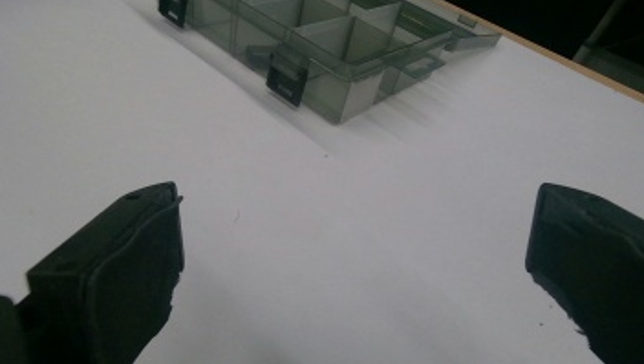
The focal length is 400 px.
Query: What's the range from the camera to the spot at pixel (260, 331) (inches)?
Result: 5.6 in.
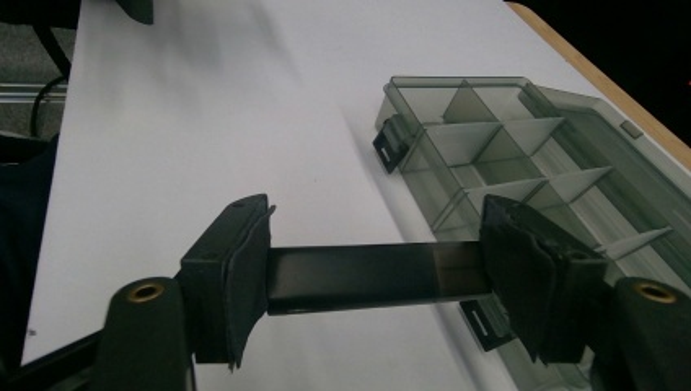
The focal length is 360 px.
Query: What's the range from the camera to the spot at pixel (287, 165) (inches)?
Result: 8.8 in.
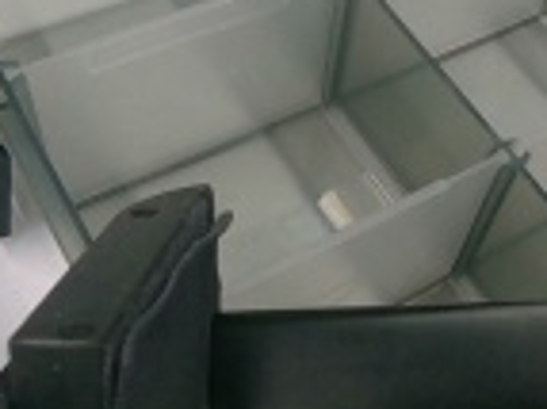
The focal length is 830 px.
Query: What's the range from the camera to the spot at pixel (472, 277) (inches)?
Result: 6.3 in.
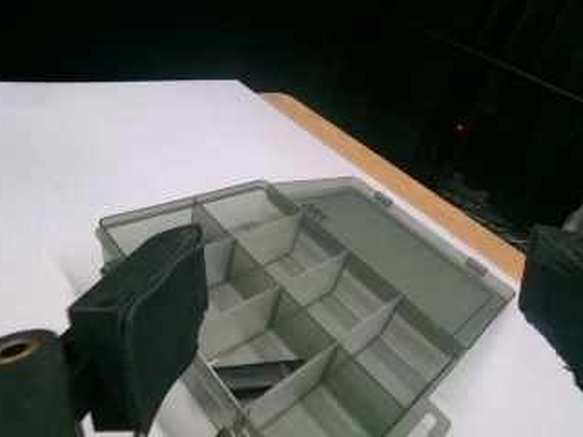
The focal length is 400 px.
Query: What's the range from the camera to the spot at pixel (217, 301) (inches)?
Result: 10.6 in.
